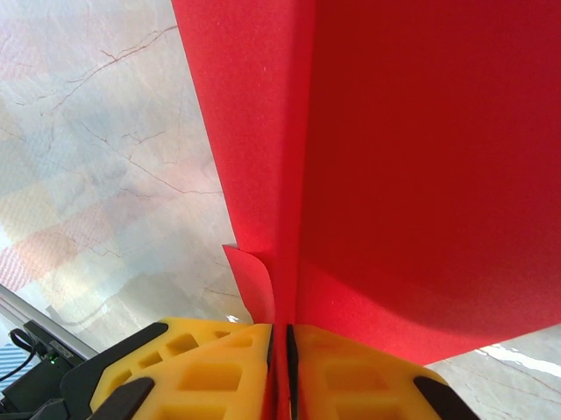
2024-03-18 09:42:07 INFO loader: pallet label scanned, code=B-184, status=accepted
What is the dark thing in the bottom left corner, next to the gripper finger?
Black equipment with a cable
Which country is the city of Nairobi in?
Nairobi is in Kenya.
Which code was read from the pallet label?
B-184
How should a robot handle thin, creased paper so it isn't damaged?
Grip lightly and avoid pulling hard
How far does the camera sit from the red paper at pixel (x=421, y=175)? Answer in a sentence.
It's roughly 7.6 centimeters from the lens.
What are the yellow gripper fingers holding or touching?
A raised fold of red paper
